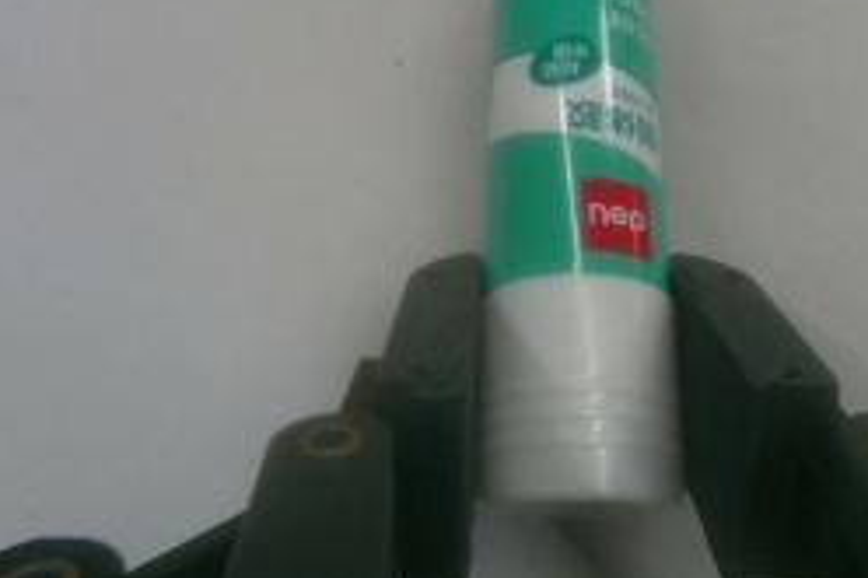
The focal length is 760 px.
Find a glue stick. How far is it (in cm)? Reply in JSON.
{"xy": [575, 338], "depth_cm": 7.8}
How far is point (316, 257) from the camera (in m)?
0.12
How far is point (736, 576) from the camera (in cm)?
7.3
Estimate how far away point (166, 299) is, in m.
0.12
